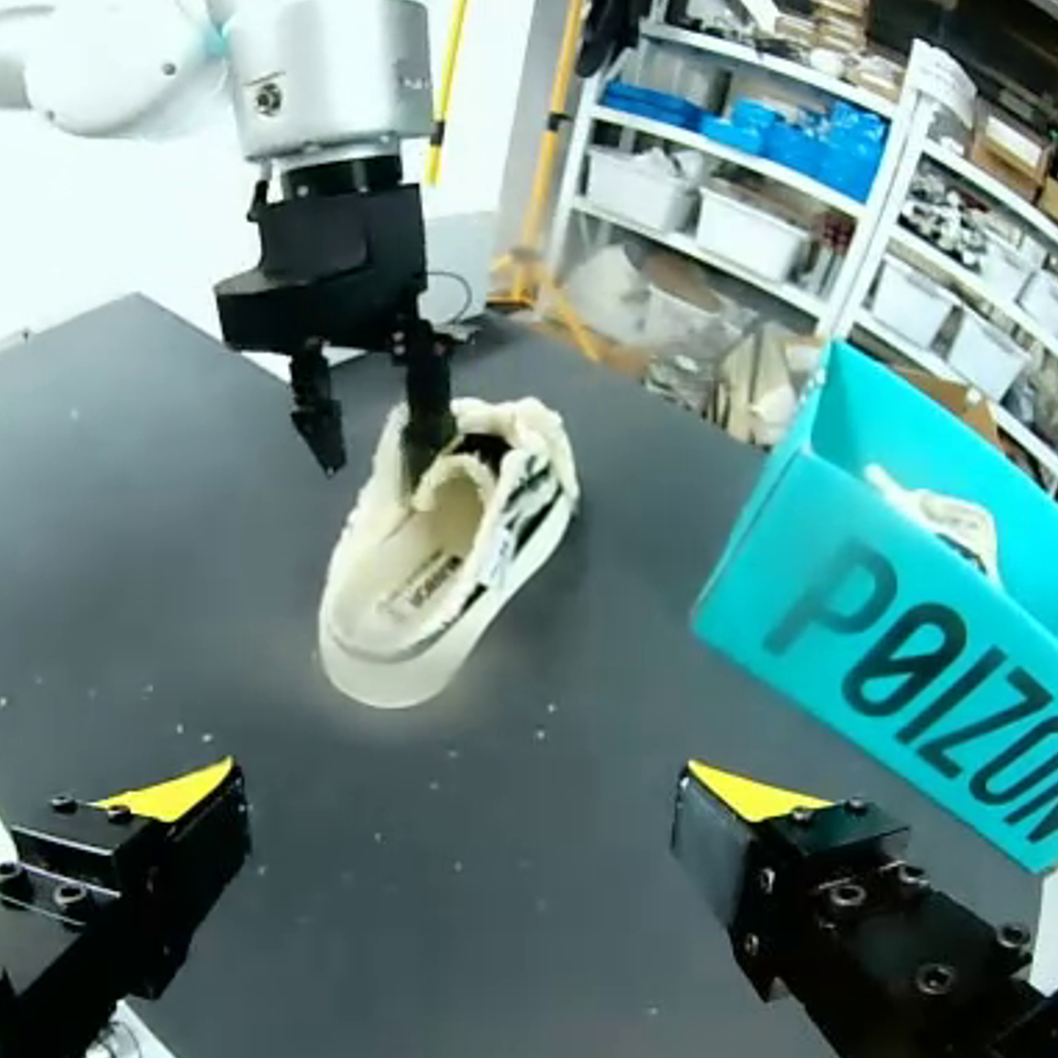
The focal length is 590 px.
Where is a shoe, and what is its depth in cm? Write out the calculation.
Position in the image: (423, 537)
Edges: (351, 511), (523, 582)
Size in pixels = sqrt((523 - 351)^2 + (582 - 511)^2) = 186 px
Real size ≈ 10.4 cm
Distance = focal length * real size / size in pixels = 590 * 10.4 / 186 = 33.0 cm
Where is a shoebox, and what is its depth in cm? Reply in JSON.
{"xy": [937, 665], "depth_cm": 26.2}
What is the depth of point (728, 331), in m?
1.908
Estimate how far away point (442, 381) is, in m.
0.301
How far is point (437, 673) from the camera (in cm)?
30.2
